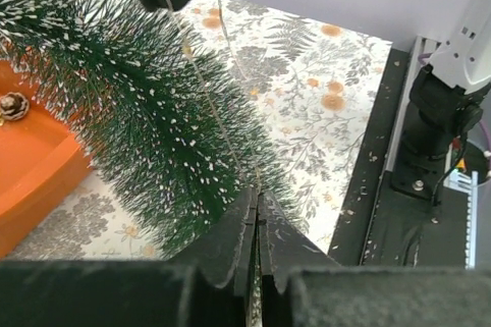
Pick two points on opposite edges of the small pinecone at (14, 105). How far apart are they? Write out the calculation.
Actual size ~ 3.9 cm
Edges: (14, 93), (14, 120)
Apparent size = 120 - 93 = 27 px
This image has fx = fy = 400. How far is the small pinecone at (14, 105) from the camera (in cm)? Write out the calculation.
Depth = focal length * actual size / apparent size = 400 * 3.9 / 27 = 57.8 cm
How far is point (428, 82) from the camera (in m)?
0.506
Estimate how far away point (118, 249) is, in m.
0.463
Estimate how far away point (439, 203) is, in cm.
53.8
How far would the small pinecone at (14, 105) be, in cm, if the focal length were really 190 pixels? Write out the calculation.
Depth = focal length * actual size / apparent size = 190 * 3.9 / 27 = 27.4 cm
